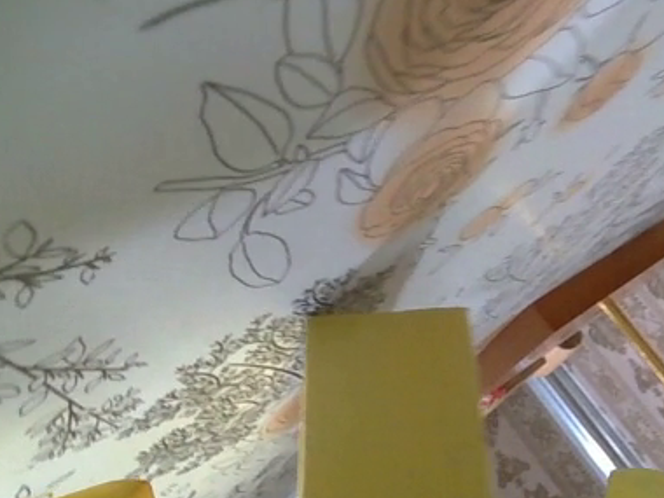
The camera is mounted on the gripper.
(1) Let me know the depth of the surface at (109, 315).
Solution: The depth is 8.1cm.
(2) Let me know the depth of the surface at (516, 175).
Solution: The depth is 13.2cm.
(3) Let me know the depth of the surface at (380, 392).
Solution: The depth is 12.0cm.
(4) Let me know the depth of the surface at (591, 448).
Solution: The depth is 84.4cm.
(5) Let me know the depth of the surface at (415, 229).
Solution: The depth is 12.3cm.
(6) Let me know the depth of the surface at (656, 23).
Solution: The depth is 10.9cm.
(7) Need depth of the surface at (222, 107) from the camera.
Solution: Roughly 6.1cm from the viewpoint.
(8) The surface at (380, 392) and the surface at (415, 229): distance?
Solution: About 3.0cm apart.
